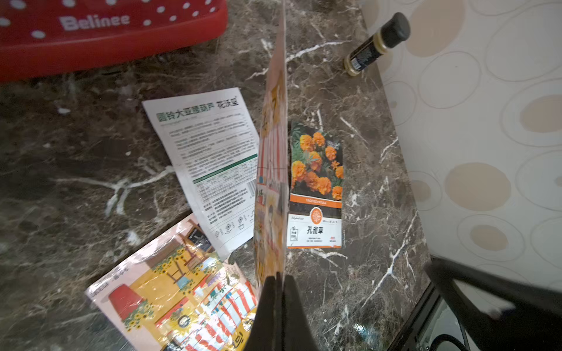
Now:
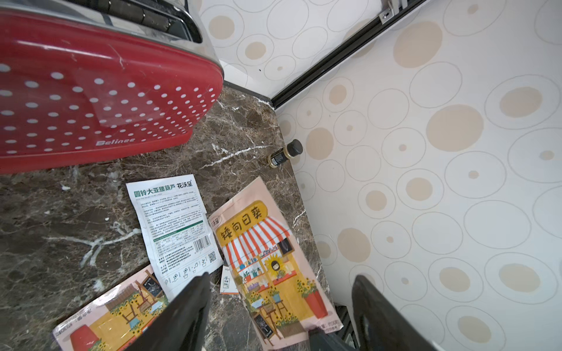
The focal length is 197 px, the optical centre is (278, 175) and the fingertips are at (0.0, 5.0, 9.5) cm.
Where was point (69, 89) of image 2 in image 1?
out of view
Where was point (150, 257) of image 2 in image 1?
[192, 203]
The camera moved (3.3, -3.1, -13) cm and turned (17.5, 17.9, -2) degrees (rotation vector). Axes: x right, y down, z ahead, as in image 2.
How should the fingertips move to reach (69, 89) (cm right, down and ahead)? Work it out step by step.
In image 1: out of view, so can't triangulate
Depth: about 15.6 cm
Right of the camera: about -16.6 cm
Down from the camera: about -6.4 cm
Offset = (right, down, depth) - fingertips = (-16.6, -6.4, 15.6) - (0.0, 5.0, 9.5) = (-16.6, -11.4, 6.1) cm
Between the fingers? no
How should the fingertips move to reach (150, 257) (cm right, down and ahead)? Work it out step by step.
In image 1: (192, 203)
Lens distortion: small
With the camera's turn undone = (192, 203) rotated by (-17.5, -17.9, 2) degrees = (84, 280)
Shift in x = 84 - 150 = -66 px
Pixels from centre = 84 - 278 = -194 px
Depth = (focal length * move right - pixels from centre * move ahead) / shift = (197 * 3.3 - (-194) * (-13)) / (-66) = (650.1 - 2522) / (-66) = -1871.9 / (-66) = 28.4 cm
Right of the camera: about -18.5 cm
Down from the camera: about 11.0 cm
Offset = (right, down, depth) - fingertips = (-18.5, 11.0, 28.4) - (0.0, 5.0, 9.5) = (-18.5, 6.0, 18.9) cm
Between the fingers? no
